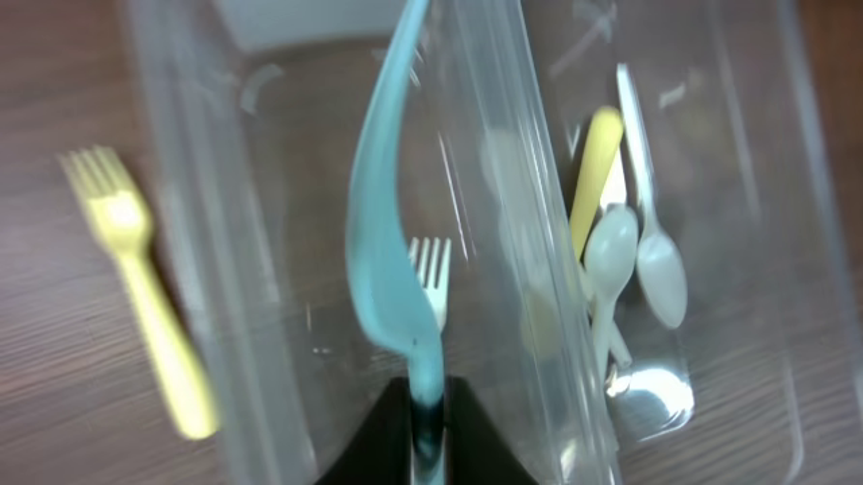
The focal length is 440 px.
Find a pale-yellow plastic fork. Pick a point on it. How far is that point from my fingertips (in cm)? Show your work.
Where the fingertips would meet: at (427, 398), depth ≈ 9.5 cm
Pale-yellow plastic fork: at (115, 209), depth ≈ 22.9 cm
Forward = object depth - fingertip depth = 22.9 - 9.5 = 13.4 cm
Right of the fingertips ≈ -16.6 cm
Down from the fingertips ≈ -5.2 cm
Distance = √(forward² + right² + down²) = √(13.4² + (-16.6)² + (-5.2)²) = 22.0 cm
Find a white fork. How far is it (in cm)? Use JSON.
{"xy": [436, 284], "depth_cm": 26.3}
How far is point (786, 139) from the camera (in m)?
0.32
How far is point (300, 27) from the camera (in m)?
0.26
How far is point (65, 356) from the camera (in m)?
0.23
